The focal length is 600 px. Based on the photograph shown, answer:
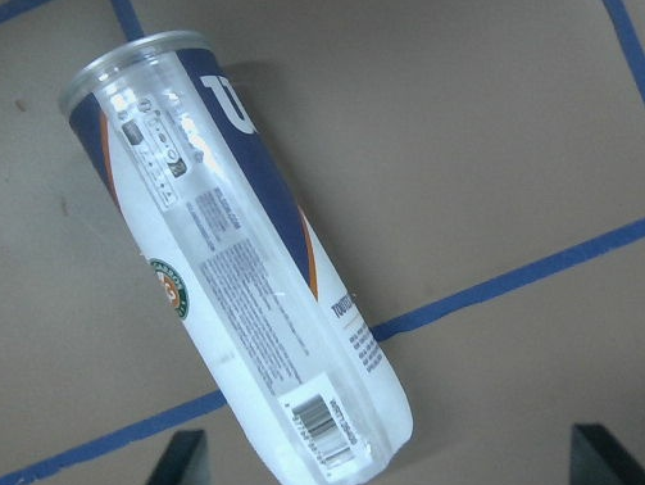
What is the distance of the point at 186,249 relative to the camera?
25.0cm

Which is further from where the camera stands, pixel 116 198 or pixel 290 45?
pixel 290 45

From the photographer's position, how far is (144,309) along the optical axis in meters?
0.328

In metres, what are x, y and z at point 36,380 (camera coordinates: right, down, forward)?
(-0.157, 0.076, 0.334)

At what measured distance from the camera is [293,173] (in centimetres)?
31.9

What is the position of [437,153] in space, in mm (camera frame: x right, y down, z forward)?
(61, -47, 314)

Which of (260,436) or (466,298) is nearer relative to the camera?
(260,436)

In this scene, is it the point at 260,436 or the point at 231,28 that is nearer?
the point at 260,436

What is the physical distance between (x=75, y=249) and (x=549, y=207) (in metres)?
0.256

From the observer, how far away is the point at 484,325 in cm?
31.7

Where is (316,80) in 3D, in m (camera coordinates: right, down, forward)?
(-0.003, -0.087, 0.316)

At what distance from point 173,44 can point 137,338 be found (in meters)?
0.160

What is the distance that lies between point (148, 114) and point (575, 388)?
0.254 m

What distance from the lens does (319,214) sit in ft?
1.048

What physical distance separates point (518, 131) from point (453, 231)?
6.3 centimetres

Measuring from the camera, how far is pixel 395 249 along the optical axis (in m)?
0.318

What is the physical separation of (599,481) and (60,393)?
0.291 meters

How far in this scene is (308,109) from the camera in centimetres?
31.7

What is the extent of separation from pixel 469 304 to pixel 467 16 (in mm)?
153

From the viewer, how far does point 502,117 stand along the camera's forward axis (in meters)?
0.310

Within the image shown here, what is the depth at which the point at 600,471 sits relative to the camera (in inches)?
5.03
